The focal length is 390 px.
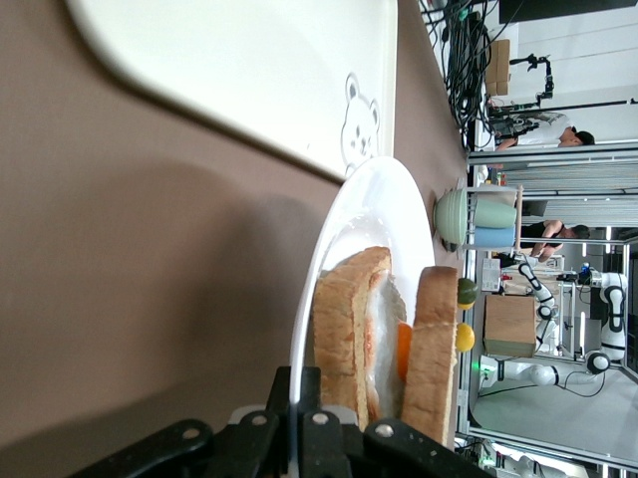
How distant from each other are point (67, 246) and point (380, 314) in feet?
0.462

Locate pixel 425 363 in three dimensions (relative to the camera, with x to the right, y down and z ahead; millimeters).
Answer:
(49, 57, 183)

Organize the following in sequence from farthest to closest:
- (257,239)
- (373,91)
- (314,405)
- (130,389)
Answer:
(373,91)
(257,239)
(130,389)
(314,405)

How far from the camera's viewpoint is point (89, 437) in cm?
14.7

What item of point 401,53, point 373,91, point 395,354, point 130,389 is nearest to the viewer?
point 130,389

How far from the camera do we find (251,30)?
227 millimetres

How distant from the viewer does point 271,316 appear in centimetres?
26.3

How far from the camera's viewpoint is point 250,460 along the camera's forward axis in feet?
0.302

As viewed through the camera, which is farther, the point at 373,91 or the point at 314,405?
the point at 373,91

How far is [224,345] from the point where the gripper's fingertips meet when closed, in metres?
0.071

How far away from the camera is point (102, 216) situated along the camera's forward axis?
0.149 meters

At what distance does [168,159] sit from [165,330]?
79 millimetres

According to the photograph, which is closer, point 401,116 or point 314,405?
point 314,405

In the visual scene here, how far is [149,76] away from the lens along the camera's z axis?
162 mm

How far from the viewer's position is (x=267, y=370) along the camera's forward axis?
25.9 centimetres

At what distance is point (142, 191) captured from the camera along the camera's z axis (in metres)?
0.166

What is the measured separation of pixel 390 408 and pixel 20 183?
0.585 feet

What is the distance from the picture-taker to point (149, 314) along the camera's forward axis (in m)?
0.171

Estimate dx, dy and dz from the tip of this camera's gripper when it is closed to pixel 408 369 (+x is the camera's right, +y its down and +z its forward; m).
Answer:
(0.051, -0.002, 0.020)

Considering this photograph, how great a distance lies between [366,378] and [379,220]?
0.365ft

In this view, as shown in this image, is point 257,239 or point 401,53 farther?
point 401,53

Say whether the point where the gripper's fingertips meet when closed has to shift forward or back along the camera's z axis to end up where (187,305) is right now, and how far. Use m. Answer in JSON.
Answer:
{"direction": "forward", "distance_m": 0.028}

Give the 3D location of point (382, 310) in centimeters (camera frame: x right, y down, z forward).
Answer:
(3.1, 3.5, 20.1)

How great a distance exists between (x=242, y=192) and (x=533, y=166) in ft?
4.893

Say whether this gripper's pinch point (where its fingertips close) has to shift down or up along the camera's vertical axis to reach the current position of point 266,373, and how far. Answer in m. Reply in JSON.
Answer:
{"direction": "down", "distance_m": 0.025}

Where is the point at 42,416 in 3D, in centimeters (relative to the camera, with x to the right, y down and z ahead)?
(-9.7, 6.0, 13.2)

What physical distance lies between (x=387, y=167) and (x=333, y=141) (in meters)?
0.131
